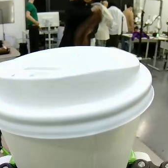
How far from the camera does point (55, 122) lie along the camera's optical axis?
0.062 metres

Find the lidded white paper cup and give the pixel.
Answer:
(73, 138)

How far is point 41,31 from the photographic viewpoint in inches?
189.75

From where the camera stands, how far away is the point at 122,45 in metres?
4.590

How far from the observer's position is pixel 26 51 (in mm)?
5110

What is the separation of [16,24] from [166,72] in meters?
5.064

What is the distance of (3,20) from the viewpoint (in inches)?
219.13

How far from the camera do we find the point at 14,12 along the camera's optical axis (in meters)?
5.651

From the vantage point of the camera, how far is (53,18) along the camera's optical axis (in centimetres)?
490.3

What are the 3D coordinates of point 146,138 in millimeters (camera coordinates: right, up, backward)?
(785, -653, -2077)

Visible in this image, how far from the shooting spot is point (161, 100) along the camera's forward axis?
9.724 ft

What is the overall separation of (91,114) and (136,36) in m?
4.377

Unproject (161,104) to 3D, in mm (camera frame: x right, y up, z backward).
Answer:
(1305, -331, -2813)
